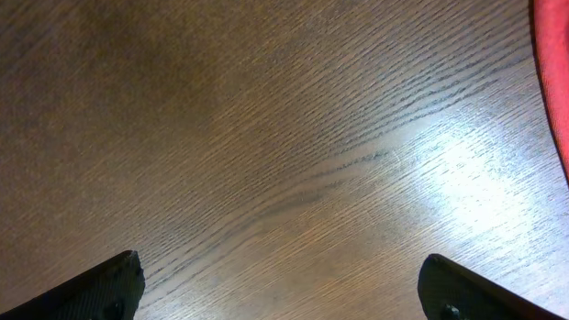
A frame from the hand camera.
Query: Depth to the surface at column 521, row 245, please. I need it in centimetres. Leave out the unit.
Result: 22.4
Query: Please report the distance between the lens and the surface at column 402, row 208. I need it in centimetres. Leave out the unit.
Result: 20.8
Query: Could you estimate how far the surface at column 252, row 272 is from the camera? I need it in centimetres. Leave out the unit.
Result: 22.3
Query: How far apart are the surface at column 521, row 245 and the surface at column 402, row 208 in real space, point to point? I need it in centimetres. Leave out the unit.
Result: 10.2
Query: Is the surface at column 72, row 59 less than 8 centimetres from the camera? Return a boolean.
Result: False
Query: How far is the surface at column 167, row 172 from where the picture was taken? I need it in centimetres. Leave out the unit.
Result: 19.2
